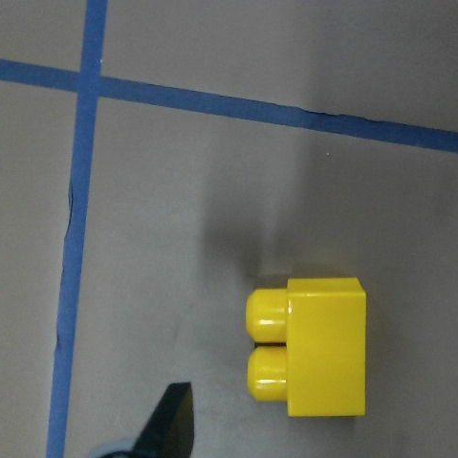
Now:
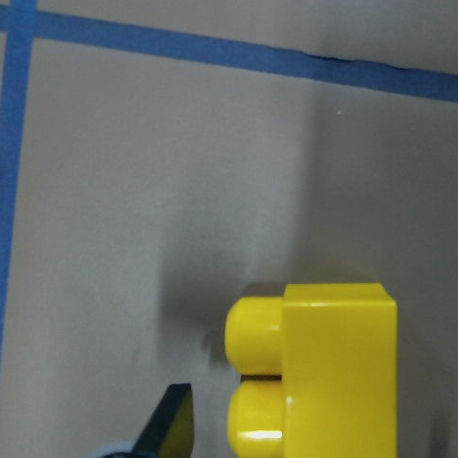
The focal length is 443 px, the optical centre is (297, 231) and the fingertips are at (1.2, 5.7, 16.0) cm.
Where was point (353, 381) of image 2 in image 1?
[335, 346]
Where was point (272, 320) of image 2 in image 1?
[278, 305]
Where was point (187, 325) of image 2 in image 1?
[216, 308]
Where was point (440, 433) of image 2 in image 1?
[401, 383]
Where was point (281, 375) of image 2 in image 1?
[285, 343]
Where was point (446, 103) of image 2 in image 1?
[406, 146]
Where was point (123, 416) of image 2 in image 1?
[167, 376]
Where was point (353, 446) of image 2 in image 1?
[335, 390]
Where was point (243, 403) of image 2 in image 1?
[257, 362]
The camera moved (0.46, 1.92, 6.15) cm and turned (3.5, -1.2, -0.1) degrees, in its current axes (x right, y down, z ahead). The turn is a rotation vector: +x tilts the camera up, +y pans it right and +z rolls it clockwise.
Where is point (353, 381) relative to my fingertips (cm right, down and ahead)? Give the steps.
Match in image 1: (335, 346)
Lens distortion: small
Without the rotation = (335, 346) rotated by (-3.5, 1.2, 0.1) degrees = (345, 376)
Disparity in x = 345 - 353 = -8 px, too small to triangulate
Estimated depth ≈ 14.7 cm
Right of the camera = (x - centre x) * depth / focal length = (353 - 297) * 14.7 / 443 = 1.9 cm
Down from the camera = (y - centre y) * depth / focal length = (381 - 231) * 14.7 / 443 = 5.0 cm
Offset = (right, down, depth) - fingertips = (1.9, 5.0, 14.7) - (1.2, 5.7, 16.0) = (0.7, -0.7, -1.3) cm
Between the fingers? yes
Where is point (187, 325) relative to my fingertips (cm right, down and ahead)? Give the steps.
Match in image 1: (216, 308)
Lens distortion: small
Without the rotation = (216, 308) rotated by (-3.5, 1.2, 0.1) degrees = (224, 336)
Disparity in x = 224 - 187 = 37 px
Pixels from centre = 224 - 297 = -73 px
Depth = (focal length * move right - pixels from centre * move ahead) / disparity = (443 * 0.46 - (-73) * 6.15) / 37 = (203.78 - (-448.95)) / 37 = 652.73 / 37 = 17.6 cm
Right of the camera = (x - centre x) * depth / focal length = (187 - 297) * 17.6 / 443 = -4.4 cm
Down from the camera = (y - centre y) * depth / focal length = (325 - 231) * 17.6 / 443 = 3.7 cm
Offset = (right, down, depth) - fingertips = (-4.4, 3.7, 17.6) - (1.2, 5.7, 16.0) = (-5.6, -2.0, 1.6) cm
Between the fingers? no
